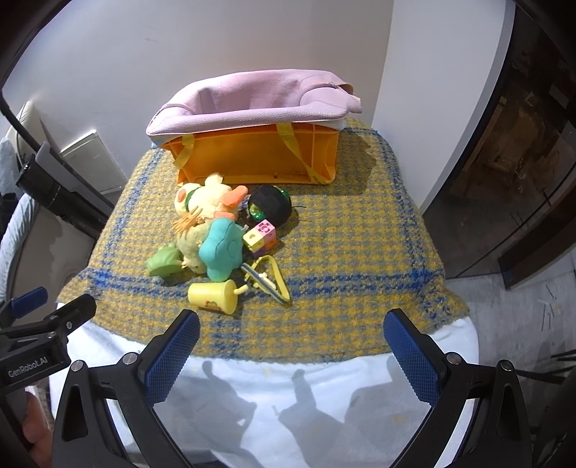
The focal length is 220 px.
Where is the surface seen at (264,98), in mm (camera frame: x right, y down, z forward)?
(-52, -281, 349)

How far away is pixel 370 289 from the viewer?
0.271m

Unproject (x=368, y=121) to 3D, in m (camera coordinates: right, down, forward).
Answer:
(0.209, -0.338, 0.503)

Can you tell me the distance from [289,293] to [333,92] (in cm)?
29.0

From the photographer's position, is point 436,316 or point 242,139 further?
point 242,139

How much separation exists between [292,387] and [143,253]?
0.293 metres

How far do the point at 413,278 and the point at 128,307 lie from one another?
418 mm

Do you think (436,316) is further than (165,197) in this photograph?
No

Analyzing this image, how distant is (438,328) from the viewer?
206 mm

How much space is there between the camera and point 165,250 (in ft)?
0.849

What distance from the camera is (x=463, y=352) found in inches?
7.05

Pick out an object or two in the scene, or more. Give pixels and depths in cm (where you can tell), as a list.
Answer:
- black-and-green ball (270,207): 28.2 cm
- cup (212,297): 24.0 cm
- coloured cube (261,238): 27.4 cm
- dark wooden cabinet (522,144)
- striped strap (268,281): 27.8 cm

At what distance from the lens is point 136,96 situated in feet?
1.407

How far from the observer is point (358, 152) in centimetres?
39.5

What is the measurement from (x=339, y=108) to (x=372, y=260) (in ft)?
0.688

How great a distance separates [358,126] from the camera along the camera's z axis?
1.449 ft

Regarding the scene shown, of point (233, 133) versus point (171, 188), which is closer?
point (233, 133)

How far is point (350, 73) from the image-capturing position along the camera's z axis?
387 mm
